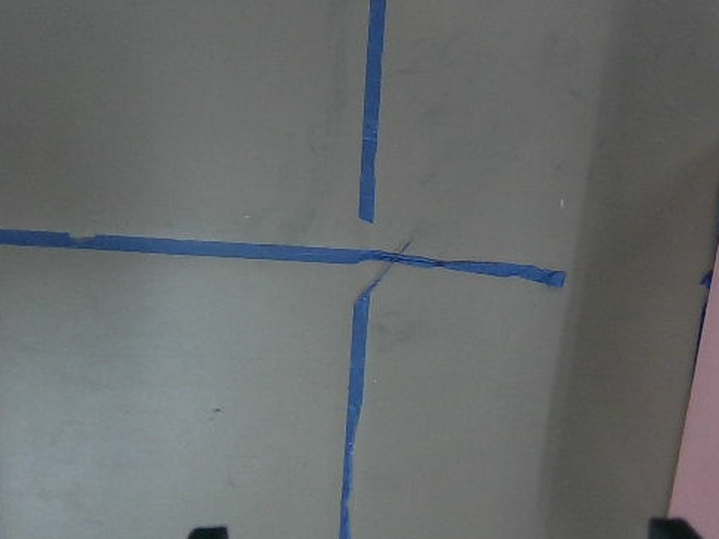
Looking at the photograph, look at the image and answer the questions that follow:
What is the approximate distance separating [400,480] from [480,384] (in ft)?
0.286

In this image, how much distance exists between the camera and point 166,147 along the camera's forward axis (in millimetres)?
440

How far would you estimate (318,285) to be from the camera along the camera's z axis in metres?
0.453

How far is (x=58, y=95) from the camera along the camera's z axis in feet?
1.427

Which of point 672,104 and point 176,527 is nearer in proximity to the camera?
point 672,104

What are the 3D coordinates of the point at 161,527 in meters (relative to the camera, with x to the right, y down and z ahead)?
(-0.136, 0.178, 0.471)

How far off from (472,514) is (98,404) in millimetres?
266

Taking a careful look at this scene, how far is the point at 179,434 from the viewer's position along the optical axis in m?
0.463

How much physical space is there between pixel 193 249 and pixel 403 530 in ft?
0.791

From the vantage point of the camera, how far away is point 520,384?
0.464m

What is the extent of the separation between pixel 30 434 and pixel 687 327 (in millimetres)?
449

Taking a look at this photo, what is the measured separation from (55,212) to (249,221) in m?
0.122

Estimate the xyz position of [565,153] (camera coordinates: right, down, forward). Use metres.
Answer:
(0.134, -0.075, 0.445)

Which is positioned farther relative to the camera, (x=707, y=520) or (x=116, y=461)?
(x=116, y=461)

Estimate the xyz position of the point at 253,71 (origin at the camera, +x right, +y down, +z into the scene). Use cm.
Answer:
(-6.6, -12.3, 43.5)

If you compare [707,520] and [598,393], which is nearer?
[707,520]

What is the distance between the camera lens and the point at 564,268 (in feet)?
1.491

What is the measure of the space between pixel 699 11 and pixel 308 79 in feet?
0.829

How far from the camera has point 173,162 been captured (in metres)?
0.441

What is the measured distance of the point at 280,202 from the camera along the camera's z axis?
1.461 ft

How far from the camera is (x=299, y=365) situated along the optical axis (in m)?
0.459
